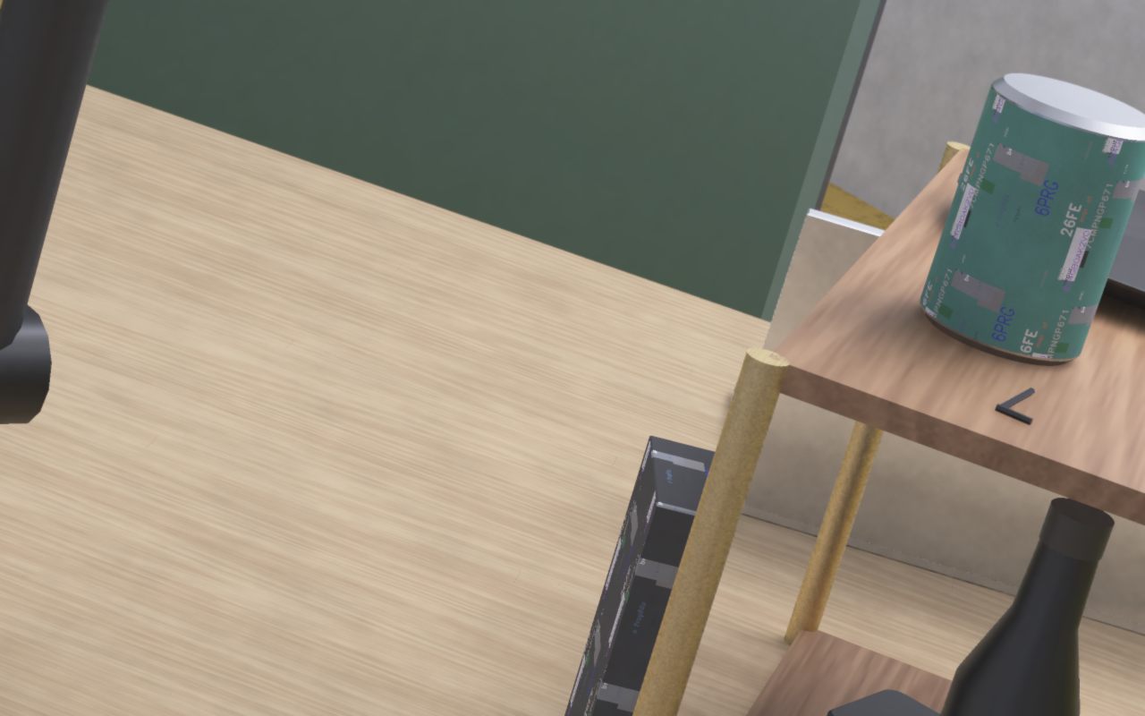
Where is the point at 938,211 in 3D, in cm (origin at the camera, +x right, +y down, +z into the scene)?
(18.5, -7.4, 142.1)

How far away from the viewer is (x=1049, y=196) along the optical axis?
3.872 ft

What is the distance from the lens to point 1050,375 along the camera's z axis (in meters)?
1.203

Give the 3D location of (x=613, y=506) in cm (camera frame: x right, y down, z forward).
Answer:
(2.6, 9.5, 180.0)

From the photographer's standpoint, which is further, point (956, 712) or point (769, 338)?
point (769, 338)

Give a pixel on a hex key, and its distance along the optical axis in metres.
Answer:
[1013, 402], 1.144 metres

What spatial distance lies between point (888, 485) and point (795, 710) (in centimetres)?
29.5

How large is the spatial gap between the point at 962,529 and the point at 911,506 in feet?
0.122

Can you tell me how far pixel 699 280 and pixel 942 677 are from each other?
100.5 cm

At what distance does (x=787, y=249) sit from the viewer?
2.631 meters

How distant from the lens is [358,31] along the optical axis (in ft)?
8.671

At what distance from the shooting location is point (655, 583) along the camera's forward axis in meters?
1.316

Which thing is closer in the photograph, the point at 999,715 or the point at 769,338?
the point at 999,715

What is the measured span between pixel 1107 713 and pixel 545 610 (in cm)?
35.7

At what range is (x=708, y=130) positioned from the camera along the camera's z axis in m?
2.580

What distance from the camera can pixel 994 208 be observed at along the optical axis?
46.93 inches

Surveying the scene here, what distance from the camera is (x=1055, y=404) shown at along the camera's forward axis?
45.89 inches

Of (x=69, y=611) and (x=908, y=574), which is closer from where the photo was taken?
(x=69, y=611)
